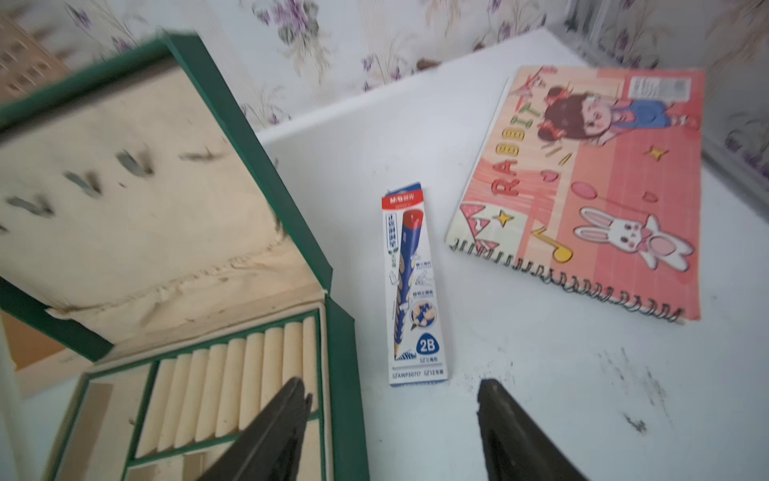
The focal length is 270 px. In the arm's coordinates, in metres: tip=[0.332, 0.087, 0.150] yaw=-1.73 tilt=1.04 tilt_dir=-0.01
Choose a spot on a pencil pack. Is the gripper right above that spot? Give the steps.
Pencil pack: at (415, 336)
Where the gripper would land: (430, 409)
Error right in the picture ≈ -0.008 m
Error up in the picture ≈ 0.048 m
Picture right, in the arm's axes = (cos(yaw), sin(yaw)) = (cos(-1.73), sin(-1.73)) = (-0.159, -0.987)
Picture up, in the arm's axes = (-sin(yaw), cos(yaw)) = (0.987, -0.159)
Move = error right × picture right + error up × picture up = -0.008 × (-0.159, -0.987) + 0.048 × (0.987, -0.159) = (0.049, 0.000) m
Target = tip + move = (0.332, 0.087) + (0.049, 0.000) = (0.381, 0.087) m
Length of the move = √(0.049² + 0.000²) = 0.049 m
Lined up (within 0.02 m)? 0.049 ≥ 0.02, so no
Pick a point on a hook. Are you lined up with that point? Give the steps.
Hook: at (89, 186)
Where the gripper would land: (430, 409)
Error right in the picture ≈ -0.194 m
Error up in the picture ≈ 0.109 m
Picture right, in the arm's axes = (cos(yaw), sin(yaw)) = (cos(-1.73), sin(-1.73)) = (-0.159, -0.987)
Picture up, in the arm's axes = (-sin(yaw), cos(yaw)) = (0.987, -0.159)
Move = error right × picture right + error up × picture up = -0.194 × (-0.159, -0.987) + 0.109 × (0.987, -0.159) = (0.138, 0.174) m
Target = tip + move = (0.332, 0.087) + (0.138, 0.174) = (0.470, 0.261) m
Length of the move = √(0.138² + 0.174²) = 0.222 m
Lined up (within 0.02 m)? 0.222 ≥ 0.02, so no
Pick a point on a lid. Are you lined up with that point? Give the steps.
Lid: at (158, 249)
Where the gripper would land: (430, 409)
Error right in the picture ≈ -0.185 m
Error up in the picture ≈ 0.092 m
Picture right, in the arm's axes = (cos(yaw), sin(yaw)) = (cos(-1.73), sin(-1.73)) = (-0.159, -0.987)
Picture up, in the arm's axes = (-sin(yaw), cos(yaw)) = (0.987, -0.159)
Move = error right × picture right + error up × picture up = -0.185 × (-0.159, -0.987) + 0.092 × (0.987, -0.159) = (0.120, 0.168) m
Target = tip + move = (0.332, 0.087) + (0.120, 0.168) = (0.452, 0.255) m
Length of the move = √(0.120² + 0.168²) = 0.206 m
Lined up (within 0.02 m)? 0.206 ≥ 0.02, so no
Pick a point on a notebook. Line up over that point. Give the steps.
Notebook: at (578, 207)
Where the gripper would land: (430, 409)
Error right in the picture ≈ 0.152 m
Error up in the picture ≈ 0.154 m
Picture right, in the arm's axes = (cos(yaw), sin(yaw)) = (cos(-1.73), sin(-1.73)) = (-0.159, -0.987)
Picture up, in the arm's axes = (-sin(yaw), cos(yaw)) = (0.987, -0.159)
Move = error right × picture right + error up × picture up = 0.152 × (-0.159, -0.987) + 0.154 × (0.987, -0.159) = (0.128, -0.175) m
Target = tip + move = (0.332, 0.087) + (0.128, -0.175) = (0.460, -0.088) m
Length of the move = √(0.128² + (-0.175)²) = 0.217 m
Already lined up (within 0.02 m)? 0.217 ≥ 0.02, so no
